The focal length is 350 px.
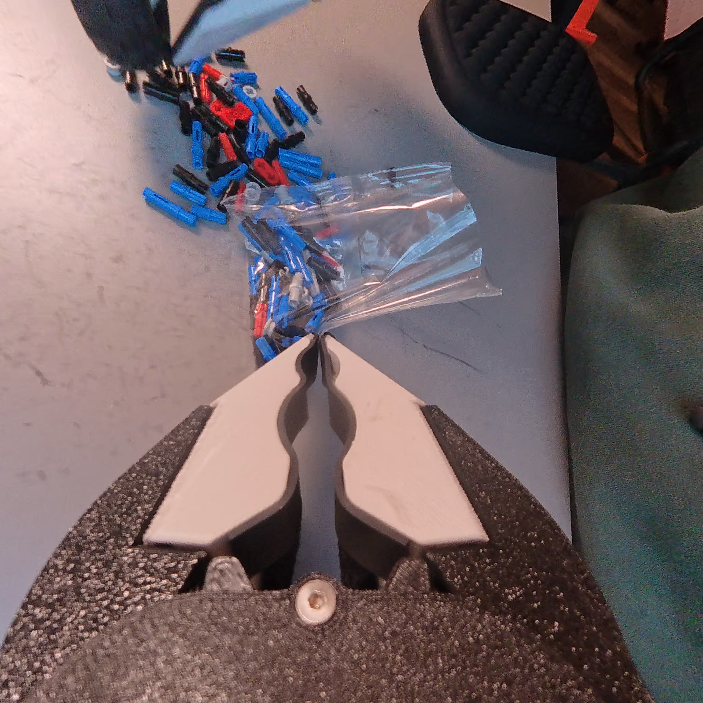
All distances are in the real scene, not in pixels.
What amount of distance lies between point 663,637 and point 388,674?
8.55 inches

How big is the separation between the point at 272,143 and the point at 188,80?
0.049 metres

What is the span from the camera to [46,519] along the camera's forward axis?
10.8 cm

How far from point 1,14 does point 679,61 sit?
1.840m

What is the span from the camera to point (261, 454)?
79 millimetres

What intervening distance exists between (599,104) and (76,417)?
0.435m

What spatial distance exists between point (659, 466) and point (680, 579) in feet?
0.172

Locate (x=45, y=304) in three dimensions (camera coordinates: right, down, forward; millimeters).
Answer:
(-118, -17, 129)

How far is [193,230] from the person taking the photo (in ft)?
0.540

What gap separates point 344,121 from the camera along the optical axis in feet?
0.750

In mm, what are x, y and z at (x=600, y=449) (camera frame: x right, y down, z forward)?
(142, 58, 212)

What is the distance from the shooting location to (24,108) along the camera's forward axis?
0.149 metres

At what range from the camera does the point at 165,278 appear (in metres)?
0.152

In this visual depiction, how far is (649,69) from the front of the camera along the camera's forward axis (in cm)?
137.9

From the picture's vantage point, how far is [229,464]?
0.248ft

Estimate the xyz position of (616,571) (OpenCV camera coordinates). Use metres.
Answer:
(0.142, 0.120, 0.194)

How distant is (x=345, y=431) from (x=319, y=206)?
0.125 meters

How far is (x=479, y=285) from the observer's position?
0.221 metres
